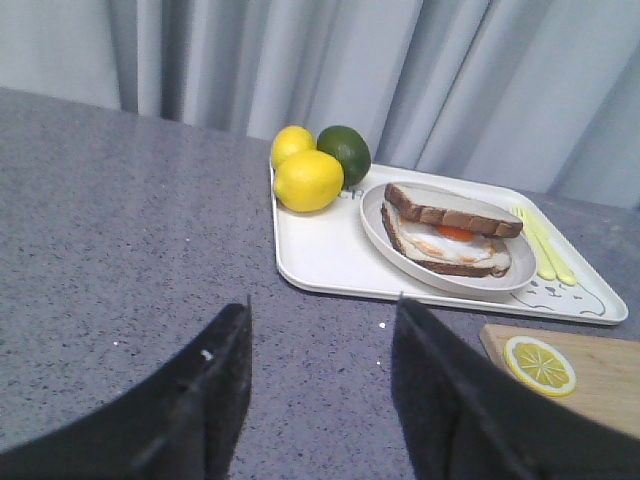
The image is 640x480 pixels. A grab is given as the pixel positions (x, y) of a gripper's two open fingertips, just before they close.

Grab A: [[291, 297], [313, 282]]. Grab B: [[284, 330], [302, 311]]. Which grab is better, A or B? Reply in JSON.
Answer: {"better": "A", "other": "misses"}

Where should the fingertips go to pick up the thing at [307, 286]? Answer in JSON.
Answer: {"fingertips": [[300, 312], [332, 277]]}

